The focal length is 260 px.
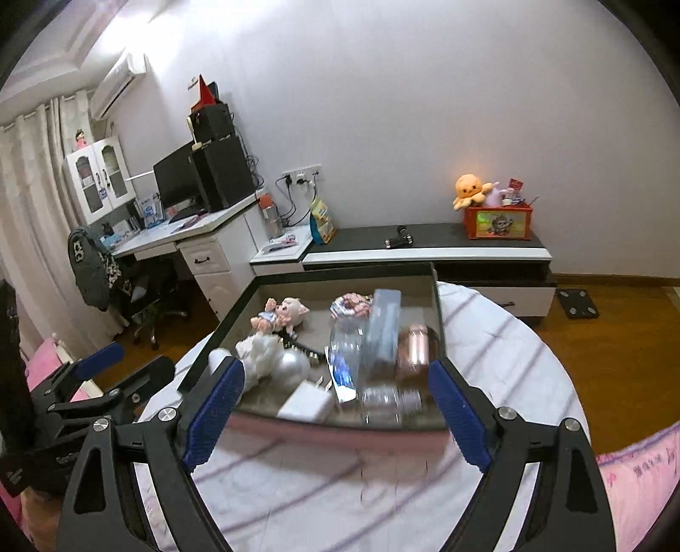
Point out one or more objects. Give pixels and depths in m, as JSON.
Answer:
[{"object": "dark shallow tray", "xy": [342, 273], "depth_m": 0.376}, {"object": "silver ball", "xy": [293, 365], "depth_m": 0.267}, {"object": "pig figurine", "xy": [285, 314], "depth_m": 0.349}, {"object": "rose-gold can", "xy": [415, 350], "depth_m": 0.239}, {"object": "white cube", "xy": [305, 401], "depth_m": 0.242}, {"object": "round white table", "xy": [340, 488], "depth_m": 0.181}]

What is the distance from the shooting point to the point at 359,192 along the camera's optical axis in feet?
4.368

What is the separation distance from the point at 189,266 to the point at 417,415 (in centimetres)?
136.1

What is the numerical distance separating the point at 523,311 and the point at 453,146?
85.9cm

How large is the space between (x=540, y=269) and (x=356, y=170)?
1.032m

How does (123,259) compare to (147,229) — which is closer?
(123,259)

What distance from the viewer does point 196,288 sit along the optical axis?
86.24 inches

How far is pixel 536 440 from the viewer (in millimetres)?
52

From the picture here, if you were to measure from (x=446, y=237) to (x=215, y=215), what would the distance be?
1.122m

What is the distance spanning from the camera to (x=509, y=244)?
977 millimetres

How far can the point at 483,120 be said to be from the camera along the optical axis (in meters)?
0.904

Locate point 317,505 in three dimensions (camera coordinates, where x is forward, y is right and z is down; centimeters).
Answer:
(17.0, -1.5, 18.5)

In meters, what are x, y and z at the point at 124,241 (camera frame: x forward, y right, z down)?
(1.624, -1.742, -0.414)

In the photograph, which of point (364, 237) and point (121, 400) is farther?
point (364, 237)

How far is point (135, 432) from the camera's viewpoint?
0.183ft

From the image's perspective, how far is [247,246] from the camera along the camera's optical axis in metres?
1.319

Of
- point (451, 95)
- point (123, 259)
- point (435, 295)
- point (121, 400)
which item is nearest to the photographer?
point (121, 400)

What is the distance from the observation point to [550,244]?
1.112 m
